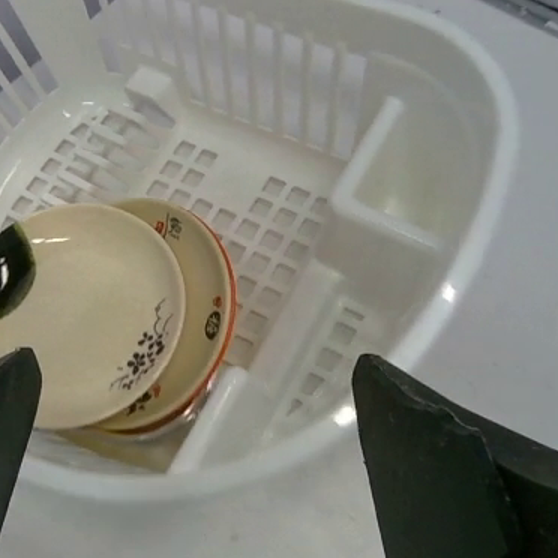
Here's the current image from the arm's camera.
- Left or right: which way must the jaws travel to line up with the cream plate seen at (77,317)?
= left
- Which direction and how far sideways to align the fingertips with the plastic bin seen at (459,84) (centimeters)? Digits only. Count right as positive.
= 14.0
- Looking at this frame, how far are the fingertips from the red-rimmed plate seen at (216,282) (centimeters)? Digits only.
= 21.0
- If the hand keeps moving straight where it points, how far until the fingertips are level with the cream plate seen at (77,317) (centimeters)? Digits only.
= 15.1
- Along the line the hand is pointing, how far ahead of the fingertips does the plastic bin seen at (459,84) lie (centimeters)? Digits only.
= 22.2
